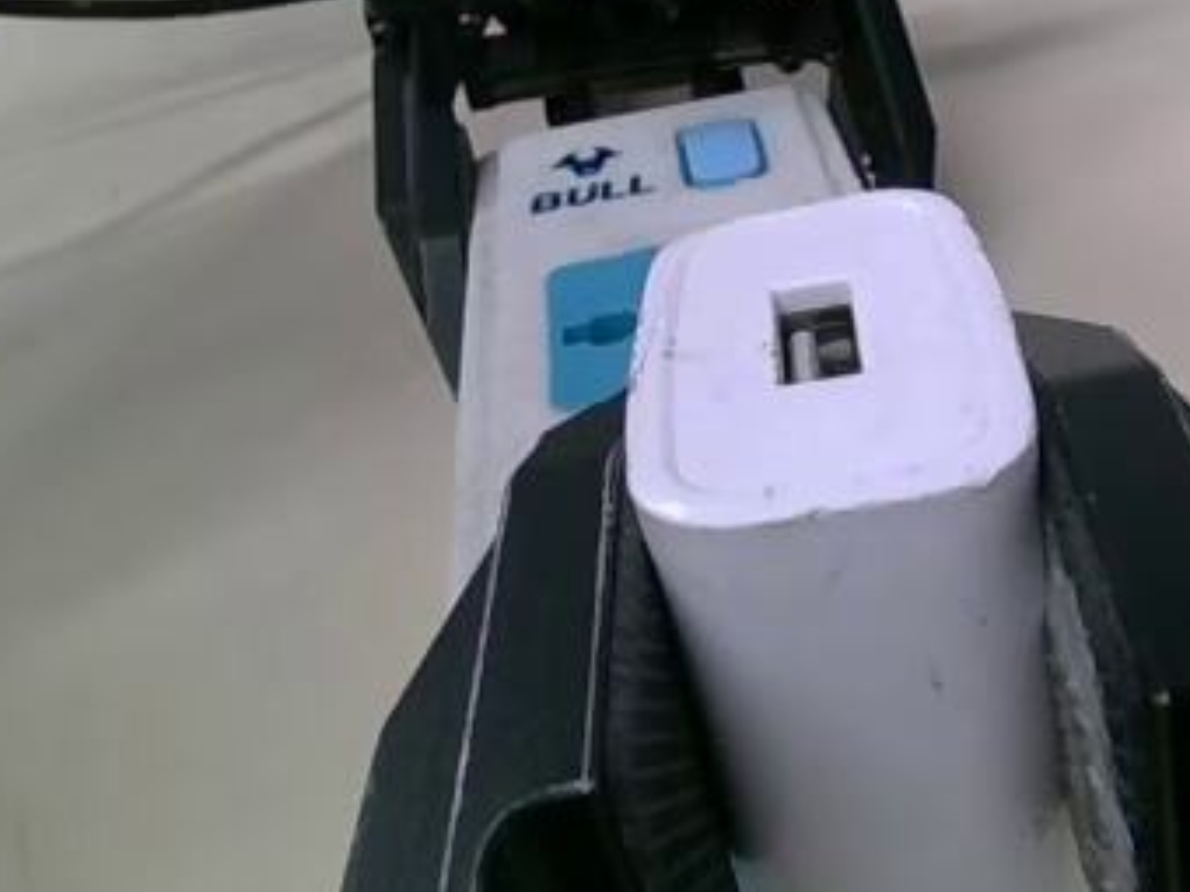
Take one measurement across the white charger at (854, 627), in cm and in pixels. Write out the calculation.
True size ≈ 2.0 cm
Opposite edges: (689, 665), (1048, 584)
Apparent size = sqrt((1048 - 689)^2 + (665 - 584)^2) = 368 px
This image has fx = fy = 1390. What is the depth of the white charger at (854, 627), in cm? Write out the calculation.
Distance = focal length * true size / apparent size = 1390 * 2.0 / 368 = 7.6 cm
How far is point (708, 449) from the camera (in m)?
0.074
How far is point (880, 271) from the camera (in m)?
0.086
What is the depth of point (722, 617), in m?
0.073
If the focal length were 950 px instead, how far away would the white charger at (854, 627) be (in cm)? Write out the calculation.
Distance = focal length * true size / apparent size = 950 * 2.0 / 368 = 5.2 cm
